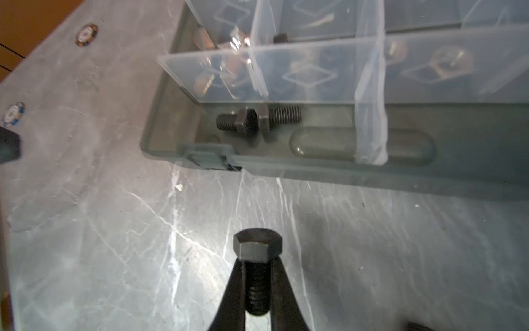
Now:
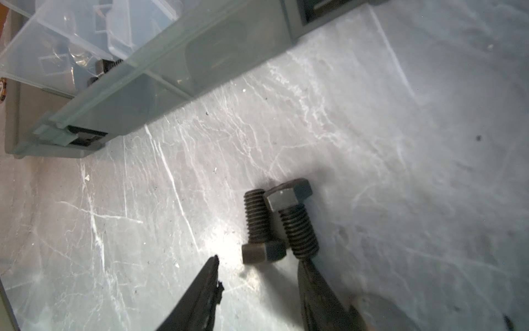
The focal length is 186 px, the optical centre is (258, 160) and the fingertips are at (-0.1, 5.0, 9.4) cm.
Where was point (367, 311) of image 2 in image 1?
out of view
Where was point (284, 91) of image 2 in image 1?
[467, 233]
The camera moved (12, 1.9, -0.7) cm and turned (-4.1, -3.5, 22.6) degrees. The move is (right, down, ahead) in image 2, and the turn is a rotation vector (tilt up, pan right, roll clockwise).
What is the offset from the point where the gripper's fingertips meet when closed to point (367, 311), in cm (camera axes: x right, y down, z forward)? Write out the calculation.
In image 1: out of view, so can't triangulate
Depth by eye ~ 7.4 cm
Right of the camera ~ 4.4 cm
Down from the camera ~ 5.7 cm
From the fingertips = (right, down, depth) - fingertips = (4.4, 5.7, 7.4) - (-0.1, 5.0, 9.4) = (4.5, 0.7, -2.0) cm
Between the fingers? maybe
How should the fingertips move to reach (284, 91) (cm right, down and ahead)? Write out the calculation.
In image 1: (467, 233)
Lens distortion: small
Without the rotation = (467, 233) rotated by (4.1, 3.5, -22.6) degrees = (503, 130)
Parallax in x = 503 - 284 = 219 px
Pixels from centre = 503 - 258 = 245 px
Depth = (focal length * move right - pixels from centre * move ahead) / parallax = (186 * 12 - 245 * (-0.7)) / 219 = (2232 - (-171.5)) / 219 = 2403.5 / 219 = 11.0 cm
Right of the camera ~ 1.5 cm
Down from the camera ~ -3.8 cm
From the fingertips = (right, down, depth) - fingertips = (1.5, -3.8, 11.0) - (-0.1, 5.0, 9.4) = (1.6, -8.8, 1.6) cm
Between the fingers? no
